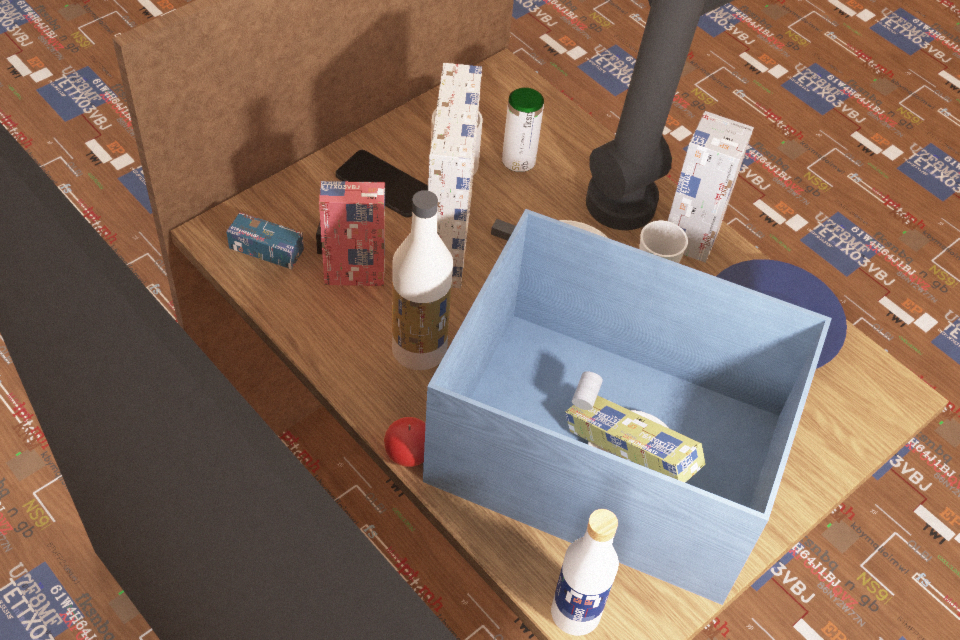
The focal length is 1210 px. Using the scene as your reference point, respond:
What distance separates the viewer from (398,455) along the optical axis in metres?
1.521

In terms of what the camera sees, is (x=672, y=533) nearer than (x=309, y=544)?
No

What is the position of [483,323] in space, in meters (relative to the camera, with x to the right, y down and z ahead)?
(0.004, 0.004, 1.518)

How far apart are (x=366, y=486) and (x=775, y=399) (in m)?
0.979

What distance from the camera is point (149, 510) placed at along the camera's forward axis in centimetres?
146.7

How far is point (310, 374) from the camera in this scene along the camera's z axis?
163.4cm

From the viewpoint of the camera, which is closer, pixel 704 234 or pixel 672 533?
pixel 672 533

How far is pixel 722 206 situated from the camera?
1.697 meters

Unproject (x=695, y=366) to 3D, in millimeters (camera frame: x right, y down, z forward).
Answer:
(290, 63, 1630)

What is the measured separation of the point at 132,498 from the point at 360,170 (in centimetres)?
61.5

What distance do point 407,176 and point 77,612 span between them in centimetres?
100.5

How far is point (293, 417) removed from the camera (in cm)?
239.8

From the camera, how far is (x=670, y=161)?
176.9 centimetres

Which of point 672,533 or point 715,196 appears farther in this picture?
point 715,196

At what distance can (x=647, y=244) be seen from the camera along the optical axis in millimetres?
1732

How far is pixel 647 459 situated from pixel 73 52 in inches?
84.44

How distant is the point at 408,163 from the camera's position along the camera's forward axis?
74.02 inches
